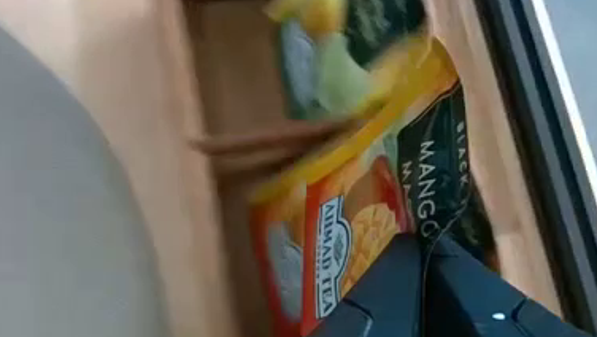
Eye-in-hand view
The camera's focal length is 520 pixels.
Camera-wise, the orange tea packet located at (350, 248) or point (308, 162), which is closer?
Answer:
The orange tea packet located at (350, 248).
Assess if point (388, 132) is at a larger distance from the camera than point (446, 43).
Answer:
No.
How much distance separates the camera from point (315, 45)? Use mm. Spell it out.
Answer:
One hundred ninety millimetres.
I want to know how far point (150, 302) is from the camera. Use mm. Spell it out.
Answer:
One hundred ninety-six millimetres.
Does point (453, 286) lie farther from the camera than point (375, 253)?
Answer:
No.
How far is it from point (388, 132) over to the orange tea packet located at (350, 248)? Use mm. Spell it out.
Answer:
Thirty-one millimetres.
